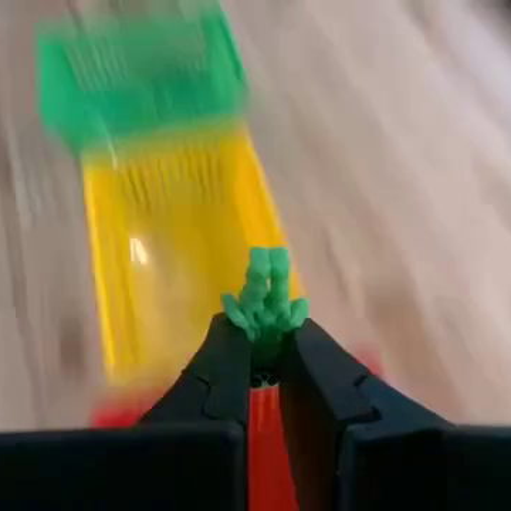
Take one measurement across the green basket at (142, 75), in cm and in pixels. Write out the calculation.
Real size ≈ 15.7 cm
Opposite edges: (38, 90), (241, 67)
Apparent size = √((241 − 38)² + (90 − 67)²) = 204 px
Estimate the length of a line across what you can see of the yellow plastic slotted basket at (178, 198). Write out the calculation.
Real size ≈ 11.5 cm
Opposite edges: (94, 266), (284, 243)
Apparent size = √((284 − 94)² + (266 − 243)²) = 191 px
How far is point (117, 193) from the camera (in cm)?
33.0
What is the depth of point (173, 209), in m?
0.353
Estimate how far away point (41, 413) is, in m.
0.289
